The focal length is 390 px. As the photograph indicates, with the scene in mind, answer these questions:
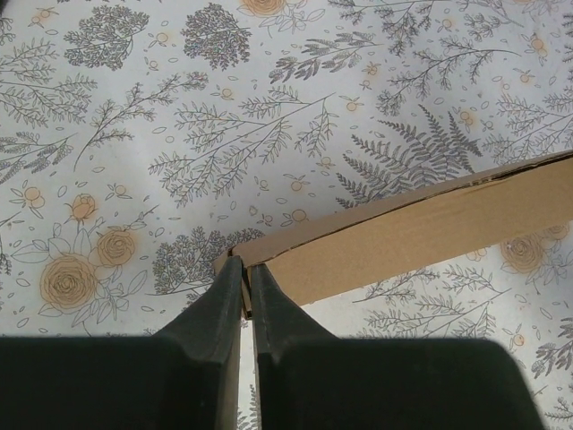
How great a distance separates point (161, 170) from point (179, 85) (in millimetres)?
74

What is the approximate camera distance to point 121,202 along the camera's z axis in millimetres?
281

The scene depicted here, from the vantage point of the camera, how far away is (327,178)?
0.320 m

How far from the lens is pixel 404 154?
33.9cm

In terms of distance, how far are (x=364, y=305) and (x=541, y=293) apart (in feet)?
0.515

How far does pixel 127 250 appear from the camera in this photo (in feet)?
0.905

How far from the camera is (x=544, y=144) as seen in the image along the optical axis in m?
0.370

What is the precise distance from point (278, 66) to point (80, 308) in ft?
0.817

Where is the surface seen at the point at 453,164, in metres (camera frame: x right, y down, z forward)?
(0.144, -0.044, 0.346)

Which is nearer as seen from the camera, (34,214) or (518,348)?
(34,214)

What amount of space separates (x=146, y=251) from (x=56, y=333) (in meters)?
0.083

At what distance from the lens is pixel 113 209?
279mm

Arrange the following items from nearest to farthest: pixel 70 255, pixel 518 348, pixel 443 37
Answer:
pixel 70 255
pixel 518 348
pixel 443 37

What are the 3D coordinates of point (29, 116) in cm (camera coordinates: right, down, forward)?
(-19.8, -7.6, 28.0)

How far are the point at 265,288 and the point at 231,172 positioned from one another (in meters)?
0.204

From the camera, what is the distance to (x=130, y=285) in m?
0.271

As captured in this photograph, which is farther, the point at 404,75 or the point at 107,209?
the point at 404,75

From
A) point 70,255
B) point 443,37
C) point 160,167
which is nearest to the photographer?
point 70,255

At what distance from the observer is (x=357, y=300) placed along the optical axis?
304 mm

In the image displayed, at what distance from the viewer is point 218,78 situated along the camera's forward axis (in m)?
0.317

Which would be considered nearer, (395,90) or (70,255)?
(70,255)

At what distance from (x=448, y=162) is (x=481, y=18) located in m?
0.156

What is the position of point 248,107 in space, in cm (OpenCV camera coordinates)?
(-3.2, -8.8, 31.8)
